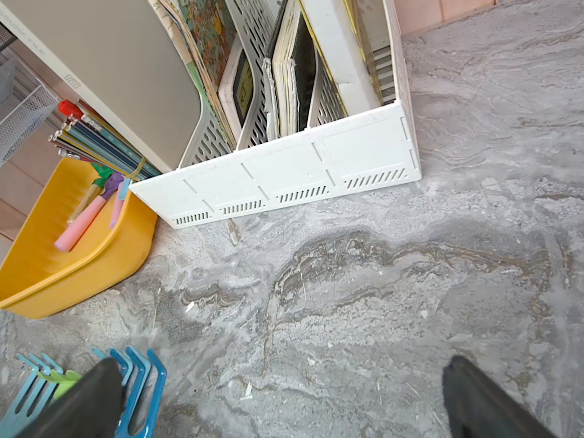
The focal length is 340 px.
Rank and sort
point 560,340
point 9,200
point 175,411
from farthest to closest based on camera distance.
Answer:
point 9,200
point 175,411
point 560,340

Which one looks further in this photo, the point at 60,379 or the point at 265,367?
the point at 60,379

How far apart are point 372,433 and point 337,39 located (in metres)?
0.289

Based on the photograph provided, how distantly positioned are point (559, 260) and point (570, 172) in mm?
77

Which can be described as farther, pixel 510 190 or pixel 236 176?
pixel 236 176

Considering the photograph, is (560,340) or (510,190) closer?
(560,340)

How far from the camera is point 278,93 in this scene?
321 mm

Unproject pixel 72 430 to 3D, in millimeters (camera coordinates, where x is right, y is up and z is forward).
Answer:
(-48, -43, 76)

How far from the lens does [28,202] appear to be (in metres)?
0.788

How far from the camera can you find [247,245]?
1.298 feet

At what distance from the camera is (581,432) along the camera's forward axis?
199 millimetres

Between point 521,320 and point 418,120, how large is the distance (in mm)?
219

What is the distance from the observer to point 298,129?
0.350 meters

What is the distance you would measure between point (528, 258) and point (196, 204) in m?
0.343

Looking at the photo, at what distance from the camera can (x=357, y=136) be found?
300mm

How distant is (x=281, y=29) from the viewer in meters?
0.328

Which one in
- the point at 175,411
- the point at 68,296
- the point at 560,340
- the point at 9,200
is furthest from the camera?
the point at 9,200

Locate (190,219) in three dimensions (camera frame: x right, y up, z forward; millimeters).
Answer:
(-137, 2, 449)

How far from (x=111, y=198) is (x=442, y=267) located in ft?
1.847

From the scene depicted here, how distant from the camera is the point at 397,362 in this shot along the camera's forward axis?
259 millimetres

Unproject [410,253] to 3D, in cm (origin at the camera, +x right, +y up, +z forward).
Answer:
(10.3, -2.7, 29.8)

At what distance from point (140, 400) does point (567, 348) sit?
0.353 metres

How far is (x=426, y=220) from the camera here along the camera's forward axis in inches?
12.09
